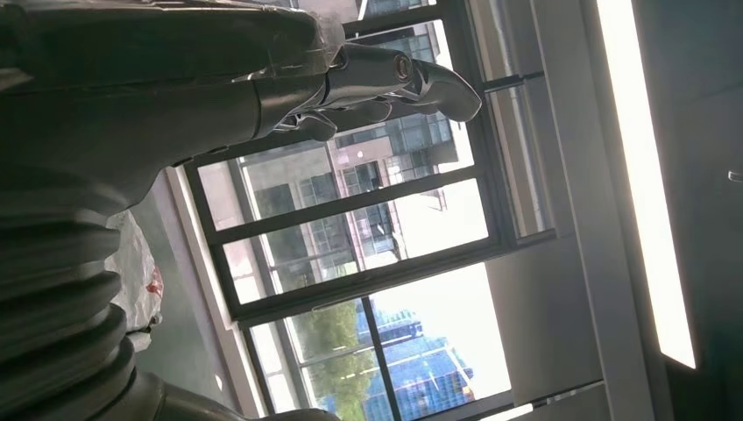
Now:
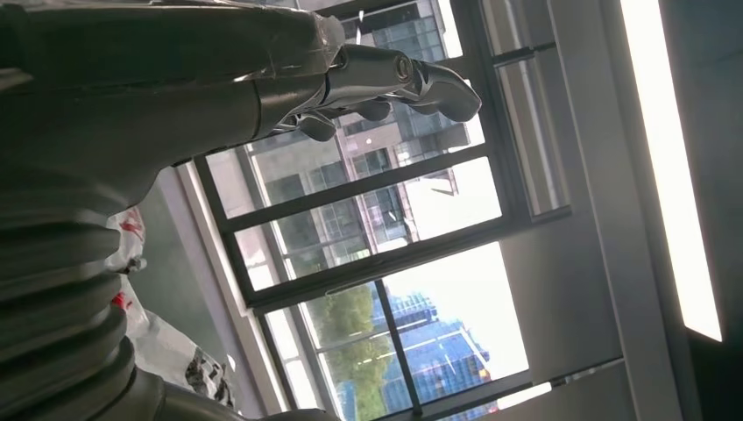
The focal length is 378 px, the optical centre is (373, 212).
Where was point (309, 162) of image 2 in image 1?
[300, 173]
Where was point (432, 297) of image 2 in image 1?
[418, 312]
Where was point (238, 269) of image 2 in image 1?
[225, 282]
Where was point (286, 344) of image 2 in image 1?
[269, 358]
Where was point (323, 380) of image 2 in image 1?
[305, 394]
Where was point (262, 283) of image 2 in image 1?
[248, 296]
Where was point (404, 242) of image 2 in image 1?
[392, 257]
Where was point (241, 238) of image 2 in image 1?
[229, 249]
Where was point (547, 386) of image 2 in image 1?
[528, 407]
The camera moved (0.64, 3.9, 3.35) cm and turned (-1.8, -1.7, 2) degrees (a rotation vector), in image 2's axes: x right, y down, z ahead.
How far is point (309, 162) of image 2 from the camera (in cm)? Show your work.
Same point in image 1: (300, 173)
Lens distortion: small
With the camera's turn undone = (300, 173) rotated by (1.8, 1.7, -2) degrees = (310, 164)
Disparity in y = 164 - 162 = 2 px, too small to triangulate
Estimated depth ~ 276.1 cm
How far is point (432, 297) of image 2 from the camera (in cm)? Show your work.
Same point in image 1: (418, 312)
Lens distortion: small
With the camera's turn undone = (418, 312) rotated by (1.8, 1.7, -2) degrees = (432, 298)
Disparity in y = 298 - 297 = 1 px, too small to triangulate
Estimated depth ~ 295.0 cm
